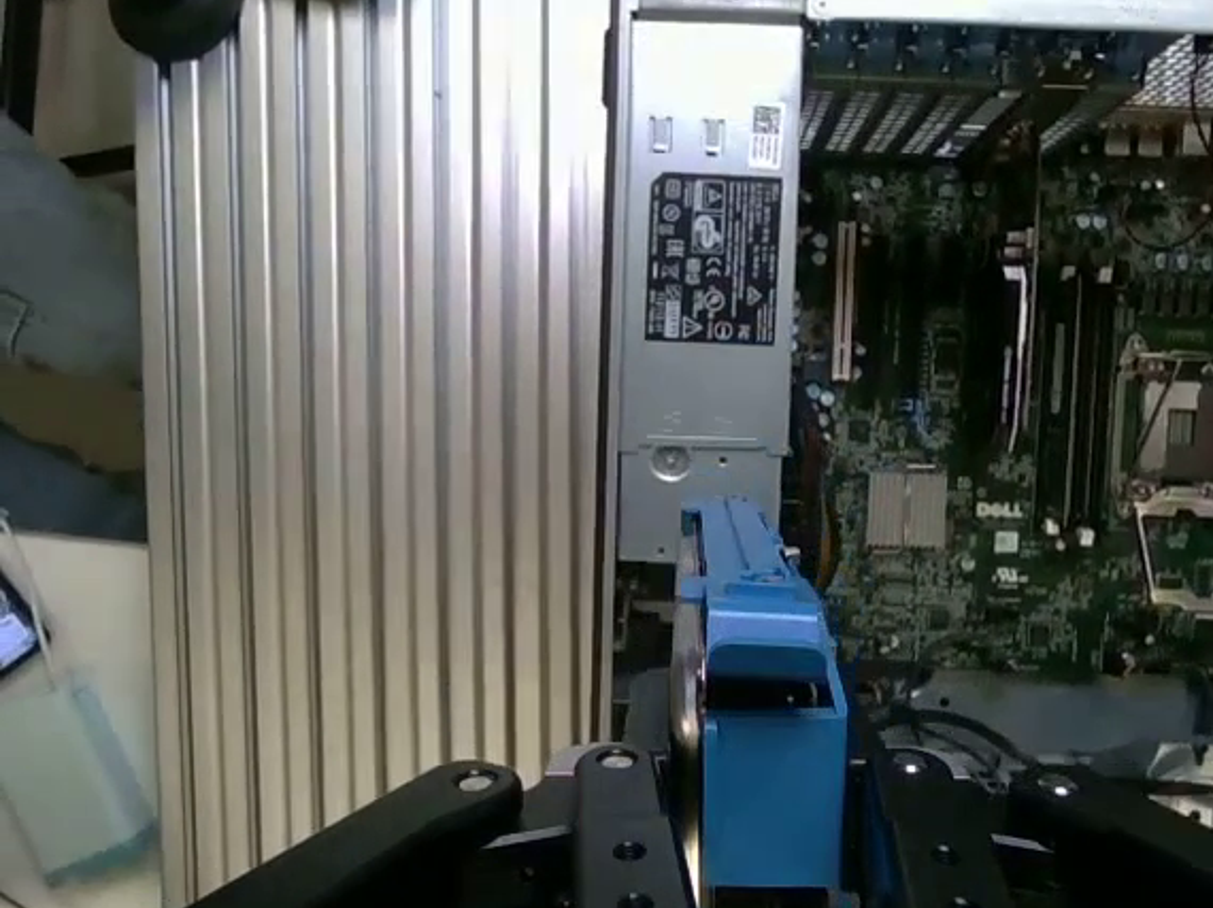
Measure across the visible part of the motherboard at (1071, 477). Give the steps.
True size ≈ 30.0 cm
Edge pixels: (1067, 677), (1079, 145)
Size in pixels = √((1079 − 1067)² + (677 − 145)²) = 532 px
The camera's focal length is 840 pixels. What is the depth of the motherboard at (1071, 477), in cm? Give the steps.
Distance from the camera = focal length × true size ÷ size in pixels = 840 × 30.0 ÷ 532 = 47.4 cm
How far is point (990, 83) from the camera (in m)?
0.358
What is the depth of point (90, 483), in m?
0.680
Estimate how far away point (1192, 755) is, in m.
0.404
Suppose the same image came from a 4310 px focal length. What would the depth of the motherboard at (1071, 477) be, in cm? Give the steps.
Distance from the camera = focal length × true size ÷ size in pixels = 4310 × 30.0 ÷ 532 = 243.0 cm
